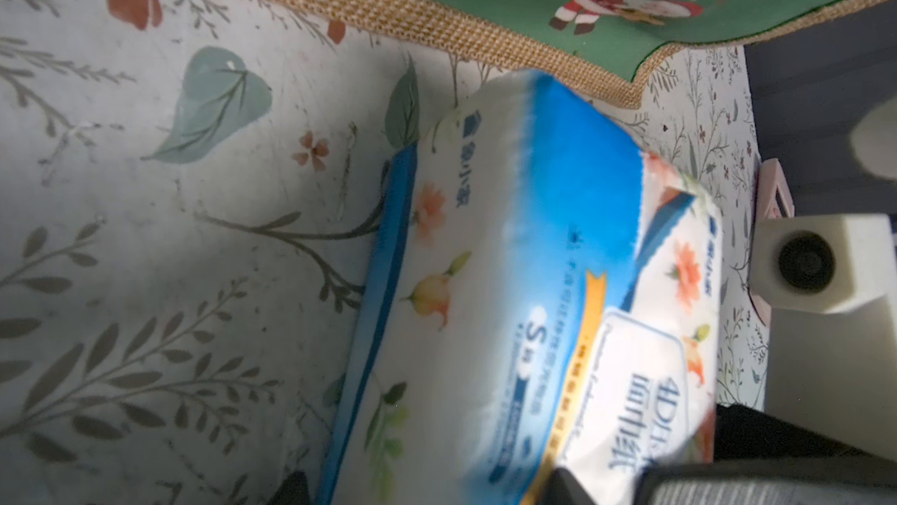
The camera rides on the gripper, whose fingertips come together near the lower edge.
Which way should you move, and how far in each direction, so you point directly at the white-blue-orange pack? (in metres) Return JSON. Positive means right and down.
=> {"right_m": 0.022, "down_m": -0.035}
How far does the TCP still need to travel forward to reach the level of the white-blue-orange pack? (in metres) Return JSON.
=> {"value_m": 0.005}
